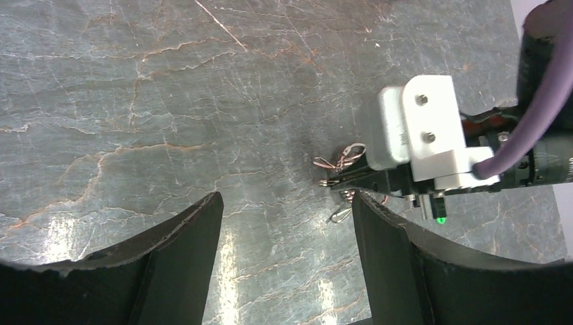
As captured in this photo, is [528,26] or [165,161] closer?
[528,26]

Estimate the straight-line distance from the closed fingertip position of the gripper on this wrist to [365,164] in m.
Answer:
0.125

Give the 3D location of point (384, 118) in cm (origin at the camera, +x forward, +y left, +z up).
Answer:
(14.6, -4.7, 2.2)

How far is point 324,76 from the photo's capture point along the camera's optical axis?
35.7cm

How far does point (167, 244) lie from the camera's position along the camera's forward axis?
83 mm

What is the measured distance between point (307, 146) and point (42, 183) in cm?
23.0

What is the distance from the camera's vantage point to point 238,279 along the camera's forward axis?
0.259 meters

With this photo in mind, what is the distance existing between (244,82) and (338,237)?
19.4cm

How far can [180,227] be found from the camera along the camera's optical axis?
97 millimetres

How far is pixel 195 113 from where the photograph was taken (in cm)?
26.8

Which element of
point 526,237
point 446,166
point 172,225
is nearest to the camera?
point 172,225

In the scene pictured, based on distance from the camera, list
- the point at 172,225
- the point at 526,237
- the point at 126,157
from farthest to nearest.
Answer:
the point at 526,237 → the point at 126,157 → the point at 172,225

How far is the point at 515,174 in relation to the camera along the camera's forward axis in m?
0.195

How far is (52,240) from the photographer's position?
0.659 ft

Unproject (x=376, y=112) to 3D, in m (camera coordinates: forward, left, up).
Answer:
(0.152, -0.044, 0.027)

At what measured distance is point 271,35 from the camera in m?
0.329

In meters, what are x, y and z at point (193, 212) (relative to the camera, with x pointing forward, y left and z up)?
(0.112, 0.038, -0.019)

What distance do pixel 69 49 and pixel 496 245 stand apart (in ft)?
2.014

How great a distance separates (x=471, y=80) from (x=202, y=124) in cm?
51.1

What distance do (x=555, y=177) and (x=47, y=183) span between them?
34.7cm

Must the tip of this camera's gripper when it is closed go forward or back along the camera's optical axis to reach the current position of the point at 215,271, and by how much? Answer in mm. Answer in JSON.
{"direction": "forward", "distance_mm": 101}

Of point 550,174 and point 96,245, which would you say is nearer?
point 550,174

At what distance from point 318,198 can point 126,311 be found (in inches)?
10.41

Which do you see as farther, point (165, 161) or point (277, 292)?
point (277, 292)

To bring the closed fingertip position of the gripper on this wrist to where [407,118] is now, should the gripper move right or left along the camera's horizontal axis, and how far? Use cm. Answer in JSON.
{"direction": "right", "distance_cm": 5.9}

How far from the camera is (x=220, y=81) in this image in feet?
0.941

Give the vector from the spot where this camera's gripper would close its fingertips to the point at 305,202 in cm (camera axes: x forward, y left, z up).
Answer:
(15.9, -1.6, -2.3)
